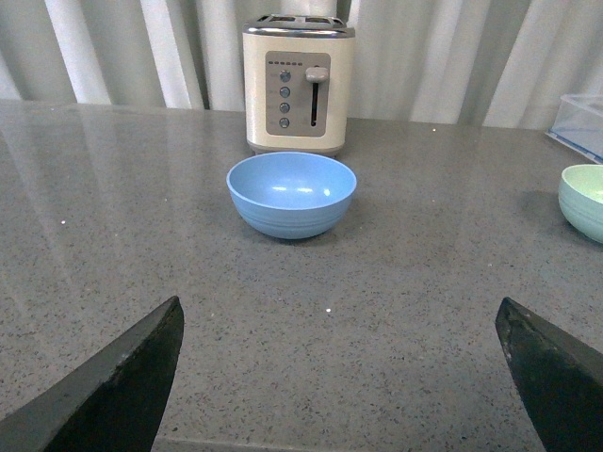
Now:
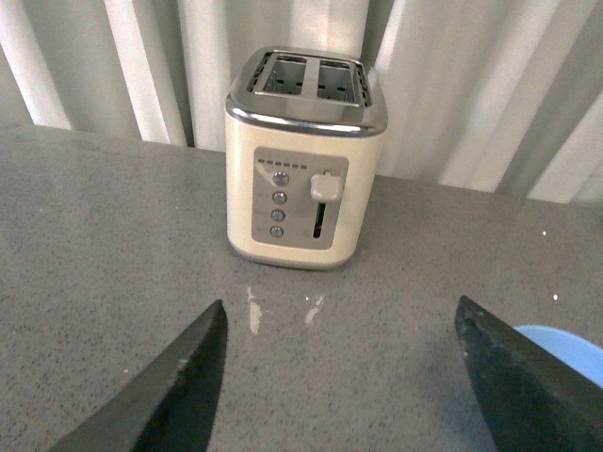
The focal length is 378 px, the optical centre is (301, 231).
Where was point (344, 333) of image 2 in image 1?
hidden
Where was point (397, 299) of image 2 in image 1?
[380, 175]
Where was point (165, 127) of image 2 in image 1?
[187, 93]
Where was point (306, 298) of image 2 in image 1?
hidden
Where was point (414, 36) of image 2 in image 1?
out of view
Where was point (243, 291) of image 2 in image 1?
hidden
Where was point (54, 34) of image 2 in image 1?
[97, 24]
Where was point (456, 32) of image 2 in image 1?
out of view
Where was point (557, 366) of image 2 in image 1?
on the gripper
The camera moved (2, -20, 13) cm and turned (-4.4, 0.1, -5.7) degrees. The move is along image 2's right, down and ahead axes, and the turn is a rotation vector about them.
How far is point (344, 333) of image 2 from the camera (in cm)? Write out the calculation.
Match in image 1: hidden, so can't triangulate
Estimated depth ≈ 39.4 cm
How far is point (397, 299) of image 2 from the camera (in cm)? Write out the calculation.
Match in image 1: (380, 175)
Lens distortion: small
Corrected for the turn = (380, 175) rotated by (4.4, -0.1, 5.7) degrees = (387, 153)
Parallax in y = 153 − 299 = -146 px
Pixels from centre = 153 − 231 = -78 px
Depth = (focal length × move down − pixels from centre × move ahead) ÷ parallax = (378 × (-20) − (-78) × 13) ÷ (-146) = (-7560 − (-1014)) ÷ (-146) = -6546 ÷ (-146) = 44.8 cm
